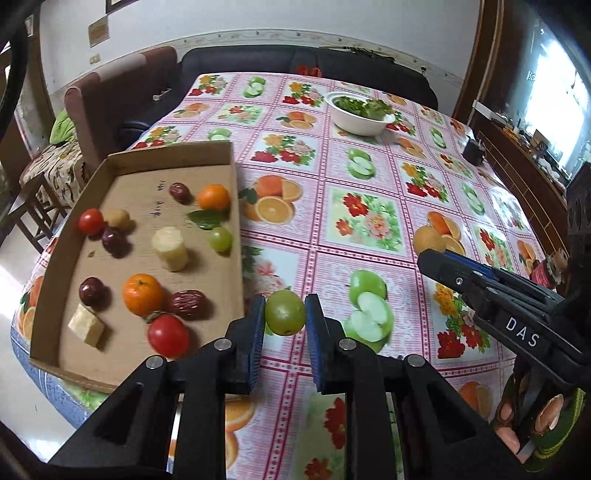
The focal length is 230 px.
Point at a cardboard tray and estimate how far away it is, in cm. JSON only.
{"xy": [233, 208], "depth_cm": 22.0}
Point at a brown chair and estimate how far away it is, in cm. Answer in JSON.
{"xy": [122, 107], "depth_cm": 95.1}
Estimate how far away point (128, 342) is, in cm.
14.7
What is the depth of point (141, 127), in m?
0.990
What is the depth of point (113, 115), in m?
0.915
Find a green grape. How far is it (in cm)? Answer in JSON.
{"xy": [285, 312], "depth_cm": 11.3}
